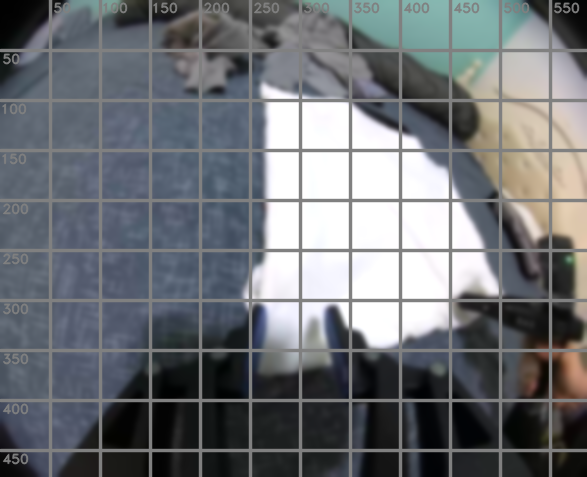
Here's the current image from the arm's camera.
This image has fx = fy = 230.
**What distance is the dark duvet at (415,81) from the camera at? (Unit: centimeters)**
The distance between the camera and the dark duvet at (415,81) comes out to 71 centimeters.

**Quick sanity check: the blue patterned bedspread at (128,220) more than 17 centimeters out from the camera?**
no

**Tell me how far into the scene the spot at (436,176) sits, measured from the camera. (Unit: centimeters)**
The depth of the spot at (436,176) is 37 centimeters.

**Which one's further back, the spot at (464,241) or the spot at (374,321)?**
When the spot at (464,241) and the spot at (374,321) are compared by camera distance, the farther is the spot at (464,241).

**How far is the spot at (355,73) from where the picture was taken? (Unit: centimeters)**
The range from the camera to the spot at (355,73) is 51 centimeters.

